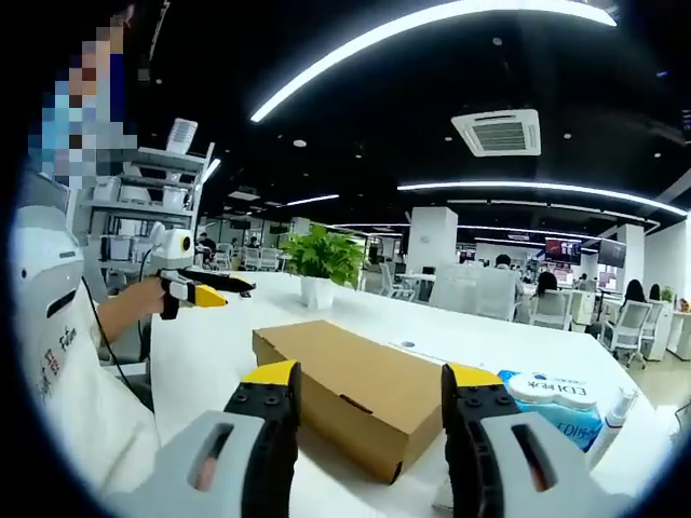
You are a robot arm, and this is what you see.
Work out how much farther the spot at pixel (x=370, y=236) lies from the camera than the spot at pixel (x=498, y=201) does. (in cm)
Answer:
Roughly 126.7 centimetres
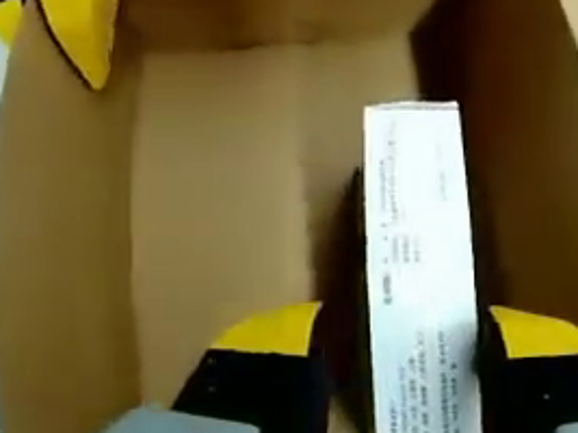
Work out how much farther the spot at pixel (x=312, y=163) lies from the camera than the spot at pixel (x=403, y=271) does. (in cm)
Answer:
Roughly 7.2 centimetres
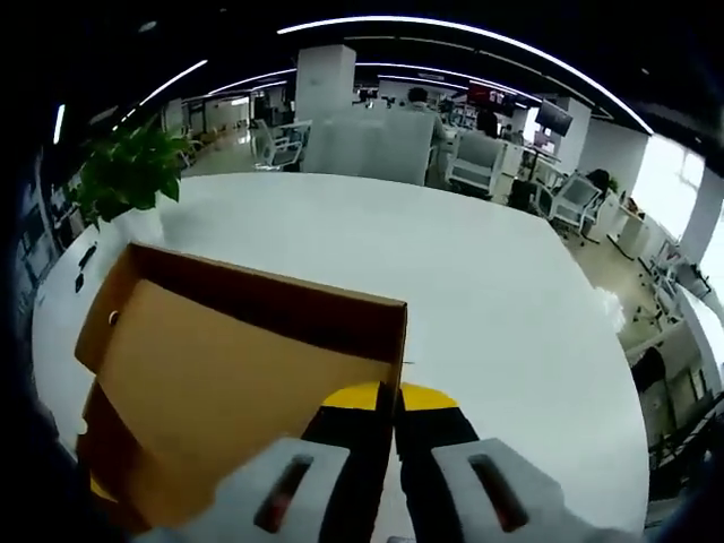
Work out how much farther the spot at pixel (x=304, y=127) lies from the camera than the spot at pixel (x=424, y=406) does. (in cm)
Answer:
Roughly 247.9 centimetres
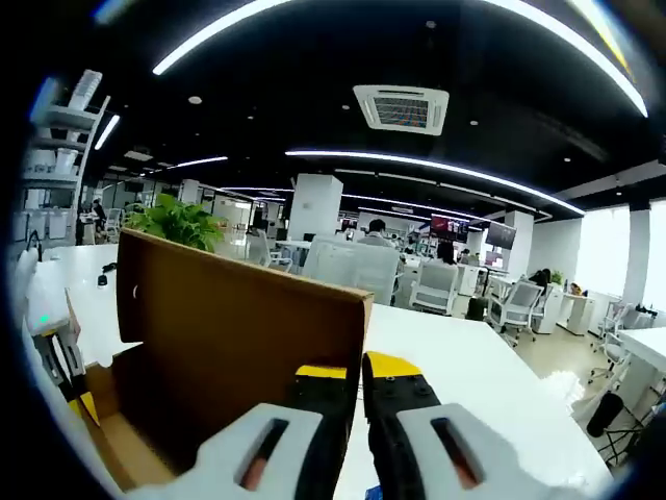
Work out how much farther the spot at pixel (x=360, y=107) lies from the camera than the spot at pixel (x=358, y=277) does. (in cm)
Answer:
Roughly 128.2 centimetres
